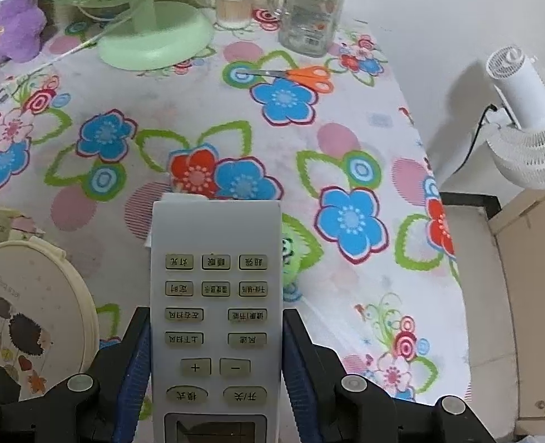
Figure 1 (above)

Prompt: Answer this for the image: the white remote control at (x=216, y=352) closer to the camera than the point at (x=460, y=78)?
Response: yes

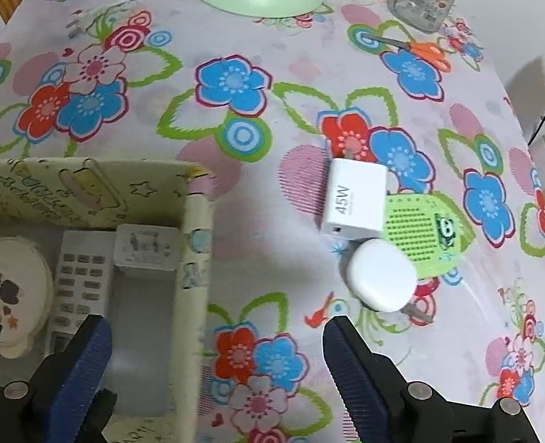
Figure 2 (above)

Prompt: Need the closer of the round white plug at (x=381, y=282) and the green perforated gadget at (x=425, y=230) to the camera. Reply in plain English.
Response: Looks like the round white plug.

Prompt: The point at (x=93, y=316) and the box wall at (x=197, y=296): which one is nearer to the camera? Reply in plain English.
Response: I'd say the point at (x=93, y=316).

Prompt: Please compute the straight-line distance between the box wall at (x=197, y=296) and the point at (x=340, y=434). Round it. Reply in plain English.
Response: Around 0.17 m, point to point.

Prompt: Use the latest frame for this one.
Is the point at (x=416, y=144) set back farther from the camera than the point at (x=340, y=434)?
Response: yes

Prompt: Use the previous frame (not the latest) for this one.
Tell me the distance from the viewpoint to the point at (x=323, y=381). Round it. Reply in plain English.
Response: 0.08 m.

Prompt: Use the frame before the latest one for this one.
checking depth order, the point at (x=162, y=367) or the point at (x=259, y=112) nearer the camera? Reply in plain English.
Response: The point at (x=162, y=367) is the nearer one.

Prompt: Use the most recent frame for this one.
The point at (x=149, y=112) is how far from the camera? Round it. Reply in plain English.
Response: Roughly 0.28 m.

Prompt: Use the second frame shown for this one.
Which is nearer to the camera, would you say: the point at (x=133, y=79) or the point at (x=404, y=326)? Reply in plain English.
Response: Should be the point at (x=404, y=326).

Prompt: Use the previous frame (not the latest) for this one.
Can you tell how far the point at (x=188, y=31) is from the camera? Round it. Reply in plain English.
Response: Looks like 0.43 m.

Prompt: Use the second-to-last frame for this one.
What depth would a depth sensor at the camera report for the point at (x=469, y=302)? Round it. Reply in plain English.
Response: 1.12 m from the camera.

